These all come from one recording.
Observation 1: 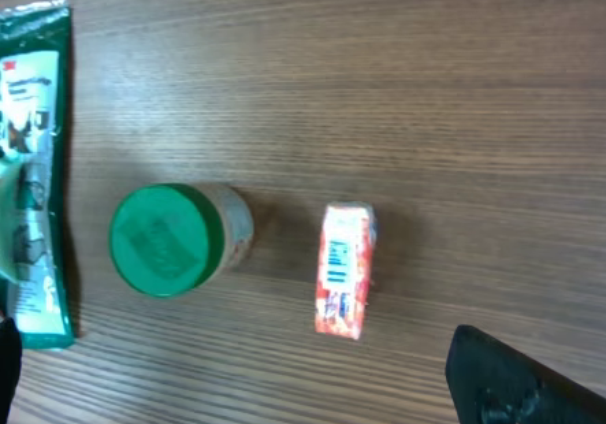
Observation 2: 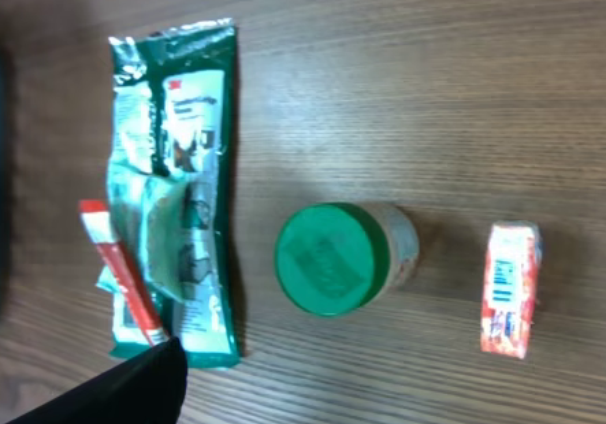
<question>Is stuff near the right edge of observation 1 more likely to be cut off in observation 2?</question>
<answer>yes</answer>
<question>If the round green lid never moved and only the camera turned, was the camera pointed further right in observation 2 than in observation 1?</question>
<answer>no</answer>
